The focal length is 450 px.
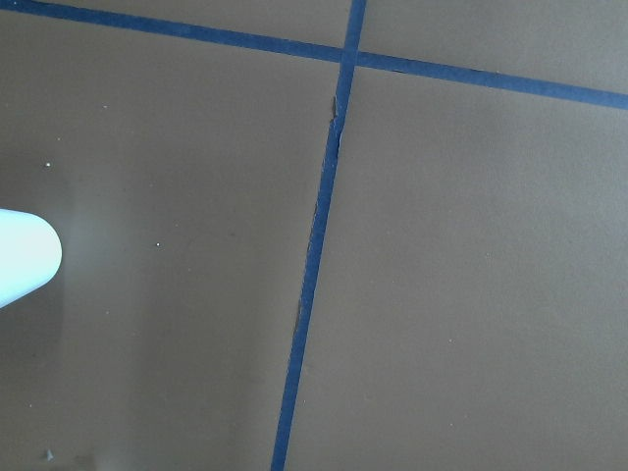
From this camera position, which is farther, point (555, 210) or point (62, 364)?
point (62, 364)

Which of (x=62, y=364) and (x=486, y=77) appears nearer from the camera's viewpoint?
(x=486, y=77)

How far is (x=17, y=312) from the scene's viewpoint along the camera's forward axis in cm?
34.4

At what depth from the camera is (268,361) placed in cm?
33.9

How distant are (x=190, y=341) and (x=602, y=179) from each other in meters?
0.32

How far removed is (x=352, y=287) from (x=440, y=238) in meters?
0.07

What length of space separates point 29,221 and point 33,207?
3.2 cm

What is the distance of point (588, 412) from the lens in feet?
1.09

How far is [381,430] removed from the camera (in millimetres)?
340

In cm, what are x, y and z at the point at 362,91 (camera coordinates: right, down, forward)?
(3.3, -10.0, 32.0)

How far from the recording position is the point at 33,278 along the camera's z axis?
300 millimetres

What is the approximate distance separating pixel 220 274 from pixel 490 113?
0.737 ft

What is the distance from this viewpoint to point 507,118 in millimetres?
318

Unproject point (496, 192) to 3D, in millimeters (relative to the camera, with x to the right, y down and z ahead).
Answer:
(128, -29, 323)

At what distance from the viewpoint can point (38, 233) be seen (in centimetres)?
31.0

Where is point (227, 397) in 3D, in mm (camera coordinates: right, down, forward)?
(-67, 124, 343)

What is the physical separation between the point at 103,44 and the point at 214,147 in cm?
10.8

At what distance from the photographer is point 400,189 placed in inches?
12.79

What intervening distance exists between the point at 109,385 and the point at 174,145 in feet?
0.62

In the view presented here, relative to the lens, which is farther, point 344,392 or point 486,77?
point 344,392

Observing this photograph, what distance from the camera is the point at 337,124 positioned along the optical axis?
0.32m
